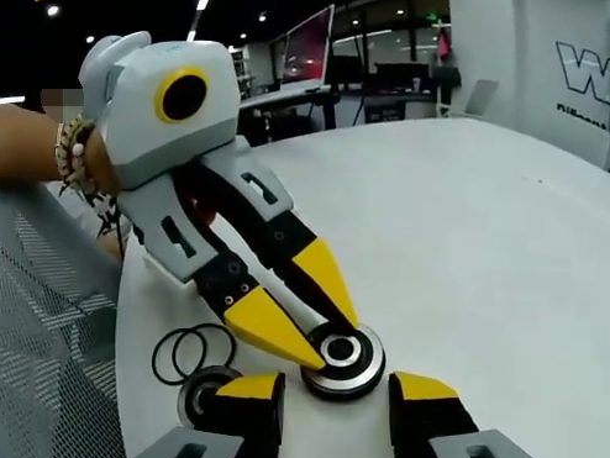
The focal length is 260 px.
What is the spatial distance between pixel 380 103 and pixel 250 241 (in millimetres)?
2148

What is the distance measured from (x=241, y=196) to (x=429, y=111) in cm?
247.4

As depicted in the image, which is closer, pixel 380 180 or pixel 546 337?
pixel 546 337

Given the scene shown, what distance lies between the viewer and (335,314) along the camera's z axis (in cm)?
12.3

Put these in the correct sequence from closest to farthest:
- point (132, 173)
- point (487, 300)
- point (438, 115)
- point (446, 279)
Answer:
point (132, 173)
point (487, 300)
point (446, 279)
point (438, 115)

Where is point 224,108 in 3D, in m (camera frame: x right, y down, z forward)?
(-0.043, -0.062, 0.121)

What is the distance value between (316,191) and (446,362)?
0.242 meters

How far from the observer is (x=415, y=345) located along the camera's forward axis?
0.129 m

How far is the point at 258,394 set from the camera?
0.081 metres

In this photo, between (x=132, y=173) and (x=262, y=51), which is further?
(x=262, y=51)

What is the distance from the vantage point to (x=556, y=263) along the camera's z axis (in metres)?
0.156

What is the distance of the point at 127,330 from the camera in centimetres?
16.2

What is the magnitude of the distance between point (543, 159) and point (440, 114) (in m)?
1.884

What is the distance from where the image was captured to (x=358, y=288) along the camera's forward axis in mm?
175

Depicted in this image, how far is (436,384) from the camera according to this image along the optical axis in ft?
0.248

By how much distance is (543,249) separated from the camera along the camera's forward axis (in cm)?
17.5

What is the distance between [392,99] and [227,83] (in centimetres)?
220.2

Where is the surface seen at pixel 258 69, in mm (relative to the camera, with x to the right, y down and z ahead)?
(-1052, -3316, 4691)

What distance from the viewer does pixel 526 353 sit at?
0.102 meters

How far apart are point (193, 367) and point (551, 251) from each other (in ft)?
1.044

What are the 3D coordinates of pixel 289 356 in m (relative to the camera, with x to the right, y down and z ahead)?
(-0.008, 0.053, 0.102)

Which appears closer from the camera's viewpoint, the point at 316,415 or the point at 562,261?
the point at 316,415

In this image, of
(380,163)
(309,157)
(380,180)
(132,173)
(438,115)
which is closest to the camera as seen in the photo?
(132,173)
